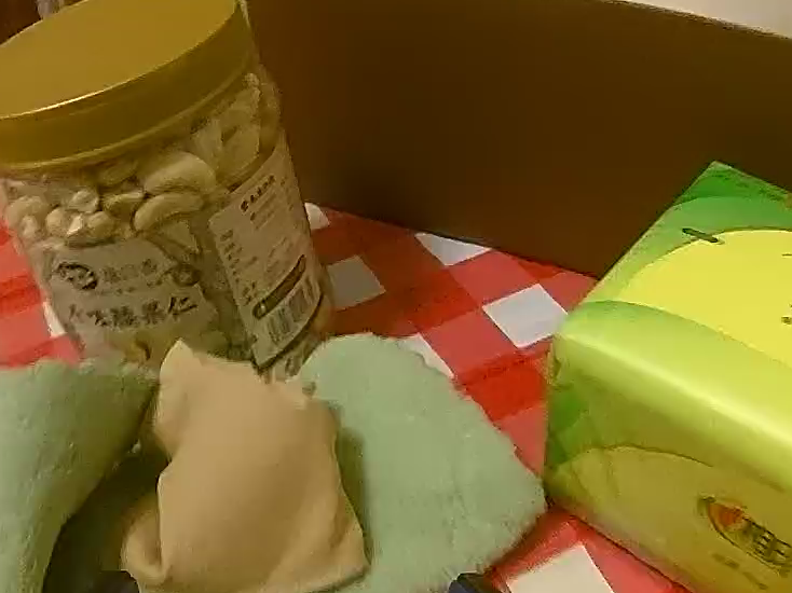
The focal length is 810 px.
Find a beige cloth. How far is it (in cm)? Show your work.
Position in the image: (248, 524)
Endpoints: (161, 474), (356, 518)
Size in the image = sqrt((356 - 161)^2 + (518 - 474)^2) = 200 px
Physical size: about 5.3 cm
Depth = focal length * physical size / size in the image = 810 * 5.3 / 200 = 21.5 cm
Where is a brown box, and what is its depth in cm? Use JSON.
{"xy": [511, 52], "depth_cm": 25.4}
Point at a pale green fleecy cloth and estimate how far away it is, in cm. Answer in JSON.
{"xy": [440, 490], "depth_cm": 22.4}
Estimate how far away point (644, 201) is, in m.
0.27
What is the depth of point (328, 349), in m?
0.27
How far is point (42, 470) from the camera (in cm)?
19.1
